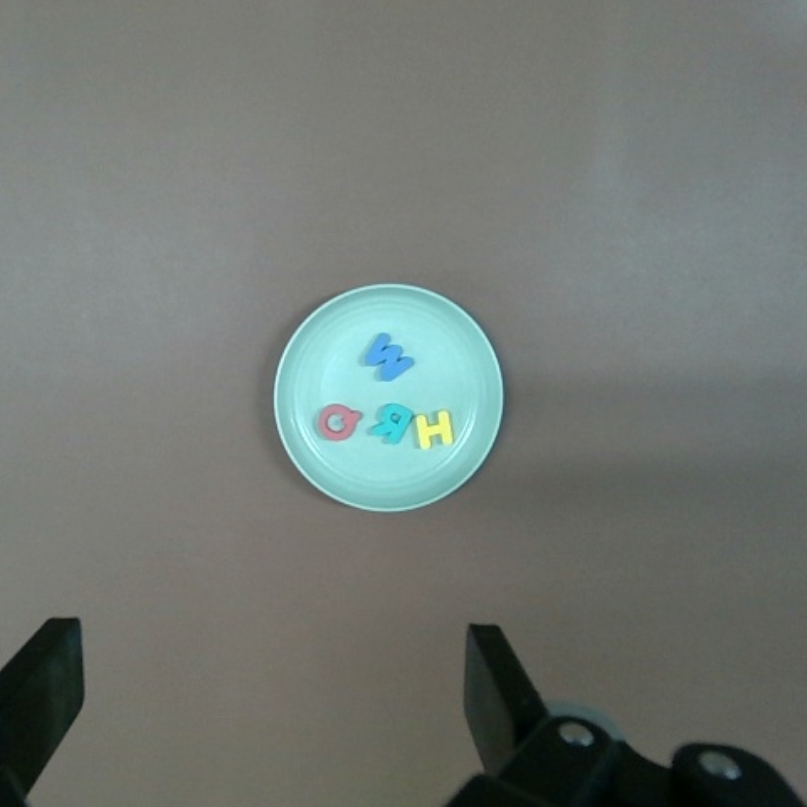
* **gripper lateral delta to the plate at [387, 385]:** 0.073 m to the right
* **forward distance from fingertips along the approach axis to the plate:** 0.429 m
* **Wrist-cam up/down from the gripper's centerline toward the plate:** up
